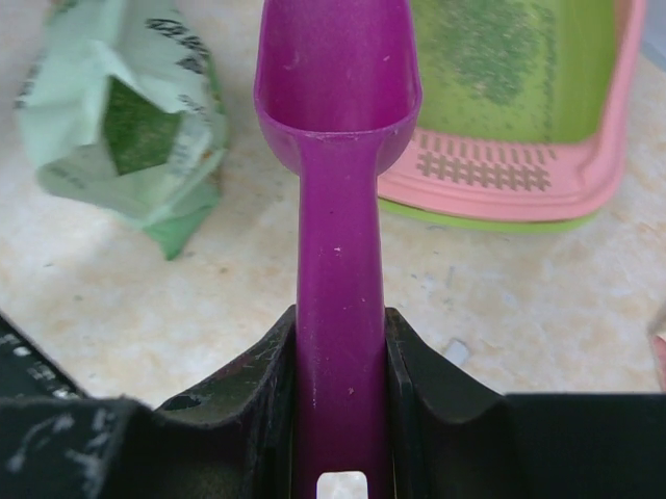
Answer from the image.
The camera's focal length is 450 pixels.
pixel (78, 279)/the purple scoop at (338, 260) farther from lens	pixel (78, 279)
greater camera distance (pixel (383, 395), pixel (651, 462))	pixel (383, 395)
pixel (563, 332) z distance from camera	471 mm
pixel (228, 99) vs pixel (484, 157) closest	pixel (484, 157)
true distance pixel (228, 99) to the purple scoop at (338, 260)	433 mm
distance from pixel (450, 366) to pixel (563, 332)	445 mm
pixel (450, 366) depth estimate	93 mm
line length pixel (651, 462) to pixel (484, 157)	397 mm
